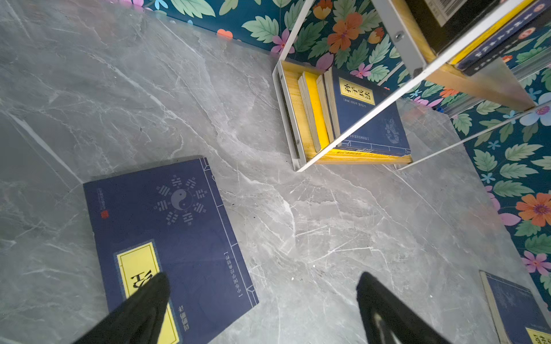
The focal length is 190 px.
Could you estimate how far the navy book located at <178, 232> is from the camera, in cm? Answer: Approx. 22.0 centimeters
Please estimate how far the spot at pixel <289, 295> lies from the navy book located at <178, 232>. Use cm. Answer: Approx. 16.1 centimeters
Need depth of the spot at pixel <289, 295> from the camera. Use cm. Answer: Approx. 25.3 centimeters
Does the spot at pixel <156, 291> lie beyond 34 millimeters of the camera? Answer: Yes
